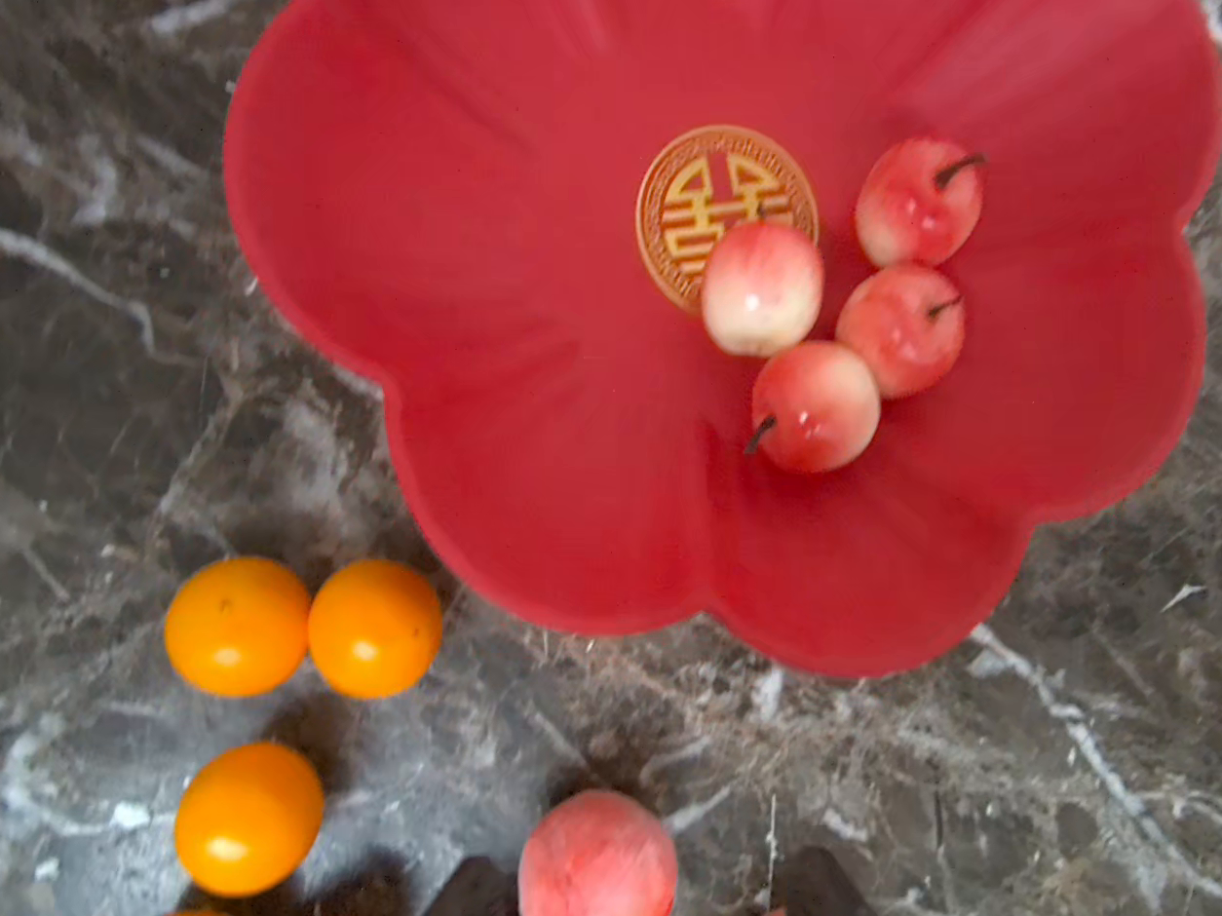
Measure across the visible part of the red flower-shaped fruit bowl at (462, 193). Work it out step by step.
Physical span ≈ 23.1 cm
Endpoints: (279, 305), (1202, 305)
Span in the image = 1202 − 279 = 923 px
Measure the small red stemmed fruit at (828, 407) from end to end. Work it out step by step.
Physical span ≈ 3.5 cm
Endpoints: (752, 401), (879, 412)
Span in the image = √((879 − 752)² + (412 − 401)²) = 127 px
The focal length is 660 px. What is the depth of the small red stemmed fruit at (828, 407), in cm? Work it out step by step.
Distance = focal length × physical span ÷ span in the image = 660 × 3.5 ÷ 127 = 18.2 cm
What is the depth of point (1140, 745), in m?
0.22
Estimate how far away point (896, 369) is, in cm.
18.8
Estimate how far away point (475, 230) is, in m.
0.19
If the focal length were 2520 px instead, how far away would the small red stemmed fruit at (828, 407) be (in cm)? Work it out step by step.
Distance = focal length × physical span ÷ span in the image = 2520 × 3.5 ÷ 127 = 69.4 cm
